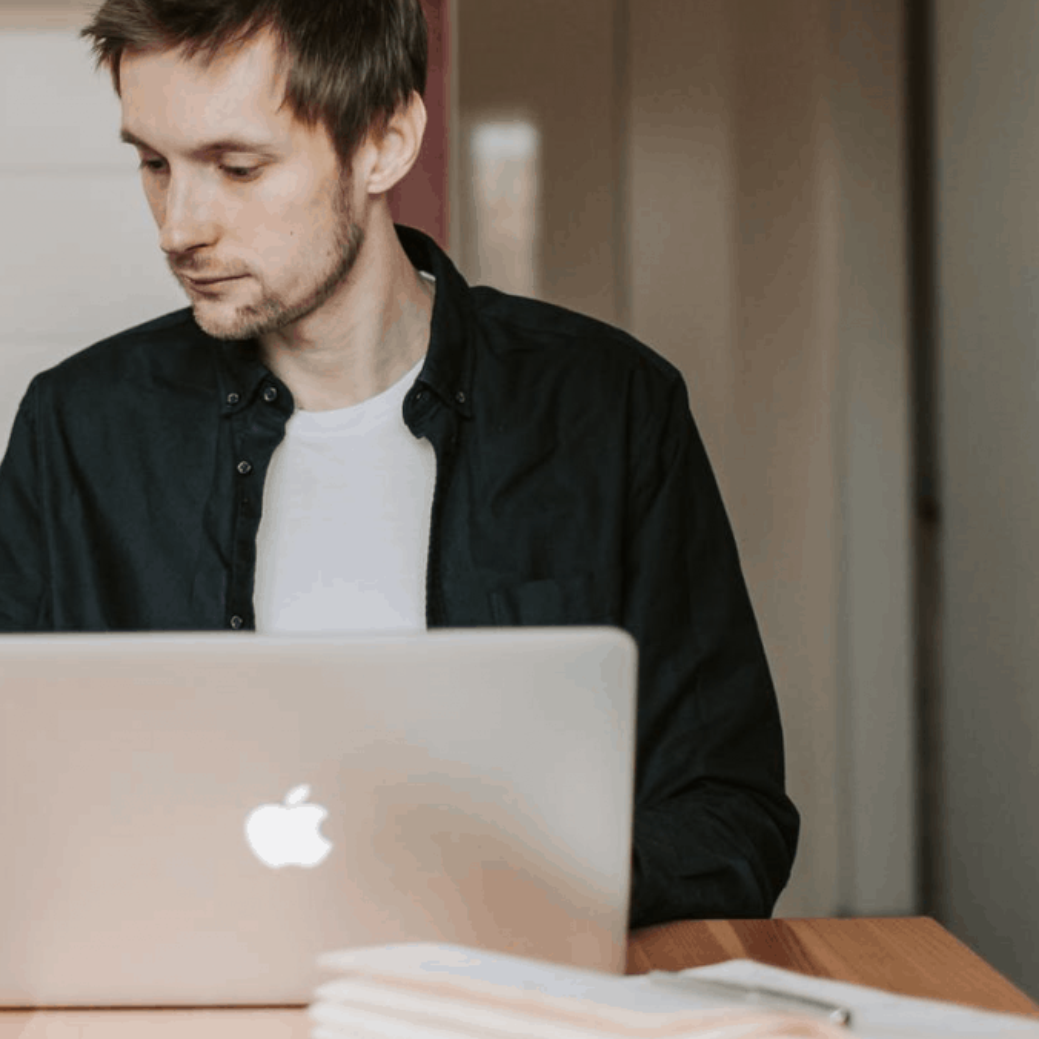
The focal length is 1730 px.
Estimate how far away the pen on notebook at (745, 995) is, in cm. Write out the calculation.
Opposite edges: (645, 975), (851, 1015)
Actual size ≈ 9.5 cm
Apparent size = √((851 - 645)² + (1015 - 975)²) = 210 px
Depth = focal length × actual size / apparent size = 1730 × 9.5 / 210 = 78.3 cm
